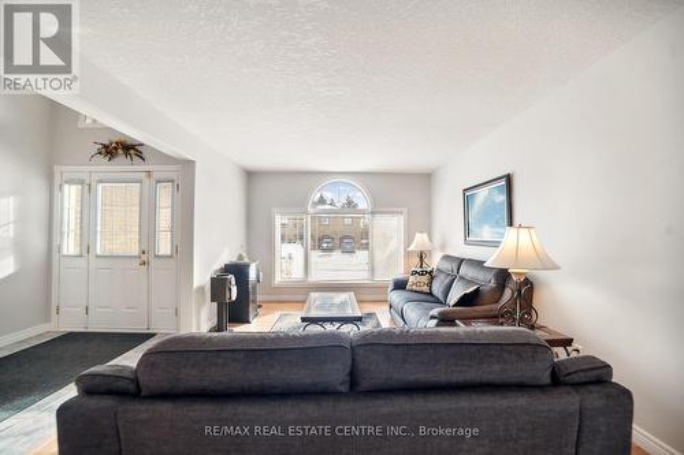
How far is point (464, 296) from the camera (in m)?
3.09
